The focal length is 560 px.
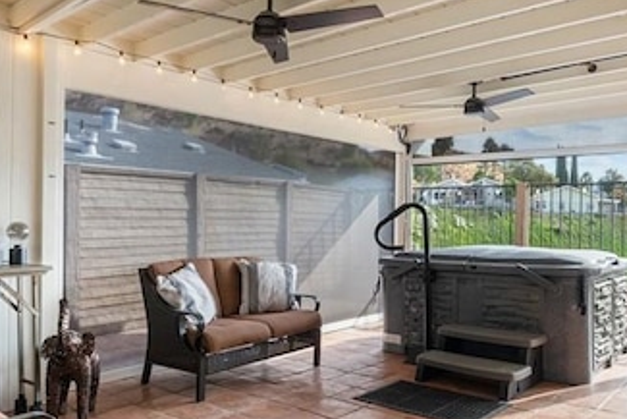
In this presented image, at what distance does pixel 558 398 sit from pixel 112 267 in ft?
11.2

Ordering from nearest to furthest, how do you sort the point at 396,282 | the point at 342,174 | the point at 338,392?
the point at 338,392 → the point at 396,282 → the point at 342,174

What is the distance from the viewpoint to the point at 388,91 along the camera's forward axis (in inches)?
216

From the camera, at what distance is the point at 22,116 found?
3937 mm

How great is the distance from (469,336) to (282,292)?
1.54 metres

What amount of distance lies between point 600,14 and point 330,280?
396 centimetres

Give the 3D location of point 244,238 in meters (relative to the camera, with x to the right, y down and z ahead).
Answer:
(-0.64, 0.28, 5.40)

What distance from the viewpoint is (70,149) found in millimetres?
4255

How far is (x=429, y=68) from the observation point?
465 centimetres

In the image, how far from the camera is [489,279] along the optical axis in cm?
445

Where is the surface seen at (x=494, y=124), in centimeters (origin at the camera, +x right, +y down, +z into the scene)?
(207, -96, 629)

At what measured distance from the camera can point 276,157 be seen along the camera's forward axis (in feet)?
18.8

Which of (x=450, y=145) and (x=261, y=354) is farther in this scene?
(x=450, y=145)

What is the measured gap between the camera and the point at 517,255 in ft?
14.6

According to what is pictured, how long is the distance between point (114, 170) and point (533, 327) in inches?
136

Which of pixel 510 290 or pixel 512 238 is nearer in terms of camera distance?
pixel 510 290

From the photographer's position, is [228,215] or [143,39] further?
[228,215]

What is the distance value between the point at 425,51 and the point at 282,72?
1365 mm

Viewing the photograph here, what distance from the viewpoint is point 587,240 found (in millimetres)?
6426

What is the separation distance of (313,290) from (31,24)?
364cm

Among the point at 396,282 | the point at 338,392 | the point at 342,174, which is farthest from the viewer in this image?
the point at 342,174

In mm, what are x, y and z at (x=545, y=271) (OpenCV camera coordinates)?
(1759, 468, 4135)

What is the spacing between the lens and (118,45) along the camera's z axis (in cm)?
446
